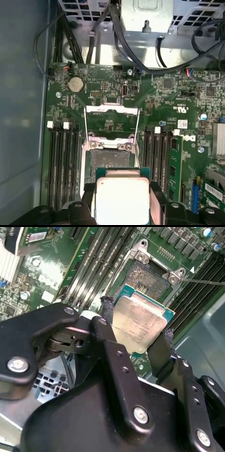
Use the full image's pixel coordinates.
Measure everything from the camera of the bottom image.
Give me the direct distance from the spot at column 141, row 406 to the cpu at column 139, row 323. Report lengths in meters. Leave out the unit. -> 0.086
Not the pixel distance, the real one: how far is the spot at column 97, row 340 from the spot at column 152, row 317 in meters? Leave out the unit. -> 0.061
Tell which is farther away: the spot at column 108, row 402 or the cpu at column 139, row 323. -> cpu at column 139, row 323
